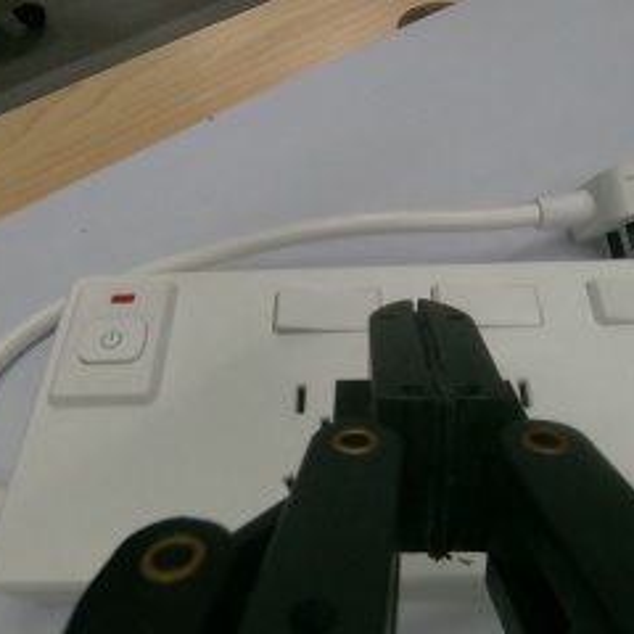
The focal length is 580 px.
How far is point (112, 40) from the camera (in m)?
1.408
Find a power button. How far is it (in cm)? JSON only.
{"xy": [114, 336], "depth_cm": 15.5}
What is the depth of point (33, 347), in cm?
18.7
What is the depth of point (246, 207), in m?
0.217
